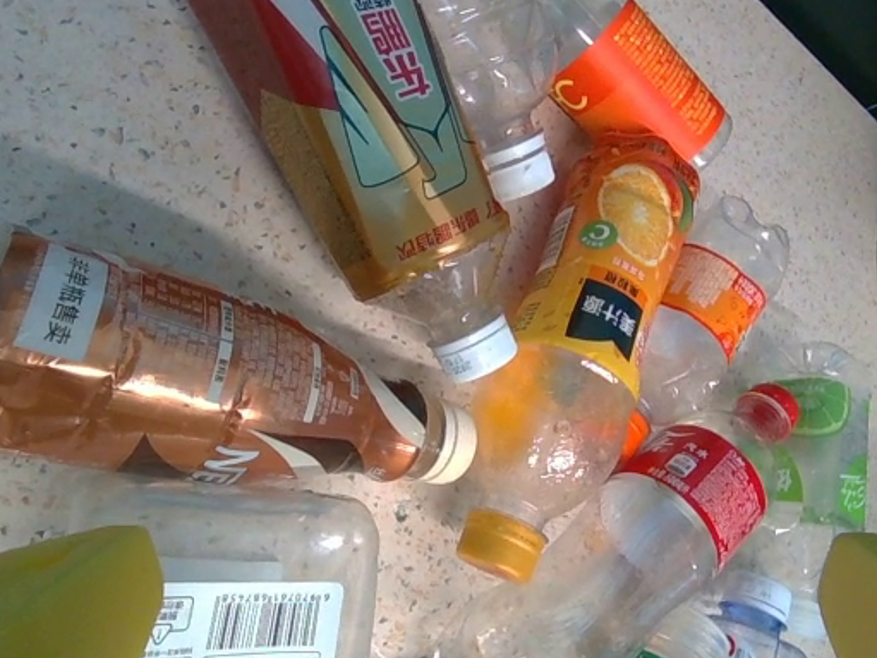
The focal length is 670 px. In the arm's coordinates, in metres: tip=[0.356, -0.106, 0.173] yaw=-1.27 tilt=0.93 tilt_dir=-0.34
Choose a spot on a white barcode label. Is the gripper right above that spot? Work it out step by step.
White barcode label: at (241, 653)
Spot straight below the gripper: (231, 516)
Gap right in the picture ≈ 0.005 m
Gap up in the picture ≈ -0.034 m
Picture right, in the arm's axes = (cos(yaw), sin(yaw)) = (cos(-1.27), sin(-1.27)) = (0.296, -0.955)
Picture up, in the arm's axes = (-sin(yaw), cos(yaw)) = (0.955, 0.296)
Move = gap right * picture right + gap up * picture up = 0.005 * (0.296, -0.955) + (-0.034) * (0.955, 0.296) = (-0.031, -0.015) m
New position = tip + move = (0.356, -0.106) + (-0.031, -0.015) = (0.325, -0.121) m
Length of the move = sqrt((-0.031)^2 + (-0.015)^2) = 0.034 m
Lined up (within 0.02 m)? 0.034 >= 0.02, so no
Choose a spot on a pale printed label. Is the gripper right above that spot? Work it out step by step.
Pale printed label: at (69, 292)
Spot straight below the gripper: (231, 516)
Gap right in the picture ≈ -0.046 m
Gap up in the picture ≈ 0.051 m
Picture right, in the arm's axes = (cos(yaw), sin(yaw)) = (cos(-1.27), sin(-1.27)) = (0.296, -0.955)
Picture up, in the arm's axes = (-sin(yaw), cos(yaw)) = (0.955, 0.296)
Move = gap right * picture right + gap up * picture up = -0.046 * (0.296, -0.955) + 0.051 * (0.955, 0.296) = (0.035, 0.059) m
New position = tip + move = (0.356, -0.106) + (0.035, 0.059) = (0.391, -0.047) m
Length of the move = sqrt(0.035^2 + 0.059^2) = 0.069 m
Lined up (within 0.02 m)? 0.069 >= 0.02, so no
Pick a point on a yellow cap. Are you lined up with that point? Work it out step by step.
Yellow cap: at (500, 543)
Spot straight below the gripper: (231, 516)
Gap right in the picture ≈ 0.098 m
Gap up in the picture ≈ -0.013 m
Picture right, in the arm's axes = (cos(yaw), sin(yaw)) = (cos(-1.27), sin(-1.27)) = (0.296, -0.955)
Picture up, in the arm's axes = (-sin(yaw), cos(yaw)) = (0.955, 0.296)
Move = gap right * picture right + gap up * picture up = 0.098 * (0.296, -0.955) + (-0.013) * (0.955, 0.296) = (0.017, -0.097) m
New position = tip + move = (0.356, -0.106) + (0.017, -0.097) = (0.373, -0.203) m
Length of the move = sqrt(0.017^2 + (-0.097)^2) = 0.098 m
Lined up (within 0.02 m)? 0.098 >= 0.02, so no
